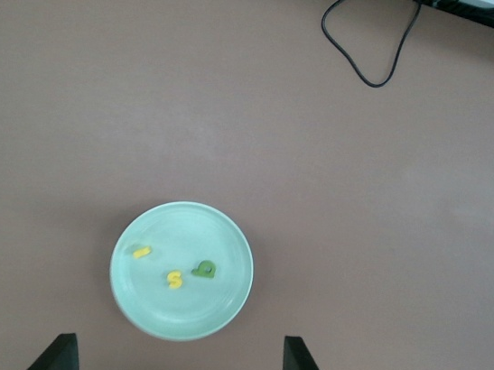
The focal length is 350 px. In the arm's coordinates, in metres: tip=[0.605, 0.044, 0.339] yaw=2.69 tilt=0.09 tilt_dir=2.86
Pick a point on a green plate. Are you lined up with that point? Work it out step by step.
Green plate: at (185, 234)
Where the gripper would land: (177, 236)
Error right in the picture ≈ 0.013 m
Error up in the picture ≈ 0.002 m
Picture right, in the arm's axes = (cos(yaw), sin(yaw)) = (cos(2.69), sin(2.69)) = (-0.900, 0.436)
Picture up, in the arm's axes = (-sin(yaw), cos(yaw)) = (-0.436, -0.900)
Move = error right × picture right + error up × picture up = 0.013 × (-0.900, 0.436) + 0.002 × (-0.436, -0.900) = (-0.013, 0.004) m
Goal = tip + move = (0.605, 0.044) + (-0.013, 0.004) = (0.592, 0.048) m
Distance to move = √((-0.013)² + 0.004²) = 0.014 m
Lined up (within 0.02 m)? 0.014 < 0.02, so yes
